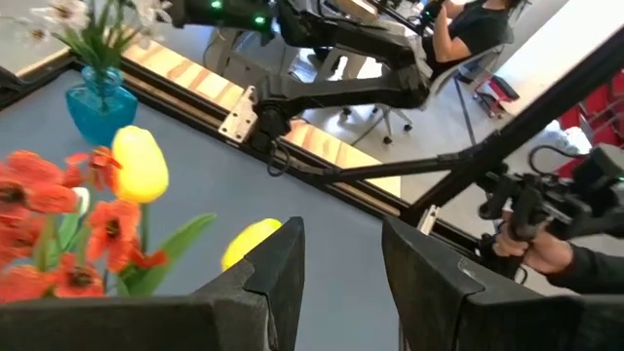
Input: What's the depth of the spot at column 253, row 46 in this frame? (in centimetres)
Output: 212.8 centimetres
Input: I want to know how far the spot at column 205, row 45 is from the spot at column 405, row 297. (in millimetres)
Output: 2478 millimetres
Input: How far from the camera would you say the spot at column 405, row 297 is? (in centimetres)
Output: 8.6 centimetres
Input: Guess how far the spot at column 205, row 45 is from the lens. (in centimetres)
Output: 221.9 centimetres
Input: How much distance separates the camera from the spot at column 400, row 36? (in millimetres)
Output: 527 millimetres
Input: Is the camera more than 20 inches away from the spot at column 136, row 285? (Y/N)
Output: N
